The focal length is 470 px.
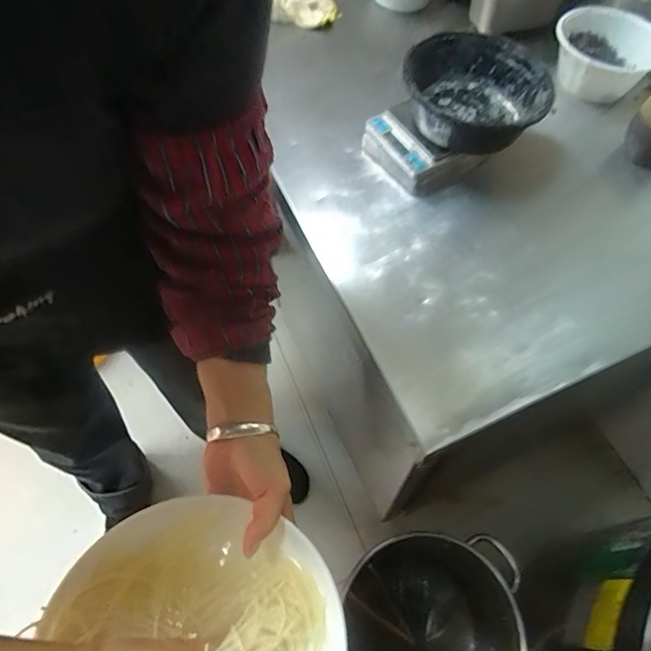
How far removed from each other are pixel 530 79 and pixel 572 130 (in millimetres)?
194

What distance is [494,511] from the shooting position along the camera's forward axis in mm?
1190

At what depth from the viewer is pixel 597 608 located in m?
0.570

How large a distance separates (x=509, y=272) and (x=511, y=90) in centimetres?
23.5

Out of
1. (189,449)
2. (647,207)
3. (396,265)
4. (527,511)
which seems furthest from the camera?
(189,449)

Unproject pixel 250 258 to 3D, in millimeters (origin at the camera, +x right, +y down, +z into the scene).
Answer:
(-59, -53, 392)

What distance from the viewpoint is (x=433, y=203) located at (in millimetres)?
553

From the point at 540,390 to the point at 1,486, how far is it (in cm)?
128.5

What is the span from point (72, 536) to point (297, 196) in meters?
1.055

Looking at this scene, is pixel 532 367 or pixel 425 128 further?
pixel 425 128

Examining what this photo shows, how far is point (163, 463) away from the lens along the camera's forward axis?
48.92 inches

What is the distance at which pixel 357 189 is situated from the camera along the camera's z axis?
571 mm

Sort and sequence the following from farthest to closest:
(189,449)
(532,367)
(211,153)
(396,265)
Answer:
(189,449), (396,265), (532,367), (211,153)

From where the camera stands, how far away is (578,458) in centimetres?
136.5

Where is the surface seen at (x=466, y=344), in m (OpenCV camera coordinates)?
(0.144, 0.020, 0.468)

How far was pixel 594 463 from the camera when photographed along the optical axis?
4.341 ft

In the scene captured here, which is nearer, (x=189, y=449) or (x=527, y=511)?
(x=527, y=511)

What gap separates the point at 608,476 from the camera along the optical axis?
1286mm

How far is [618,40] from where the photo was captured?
0.673 meters

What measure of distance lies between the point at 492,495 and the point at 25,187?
1.259 metres

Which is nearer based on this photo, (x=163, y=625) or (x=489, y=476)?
(x=163, y=625)

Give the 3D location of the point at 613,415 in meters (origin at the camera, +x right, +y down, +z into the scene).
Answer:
(0.825, 0.257, 1.281)

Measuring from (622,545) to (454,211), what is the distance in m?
0.533
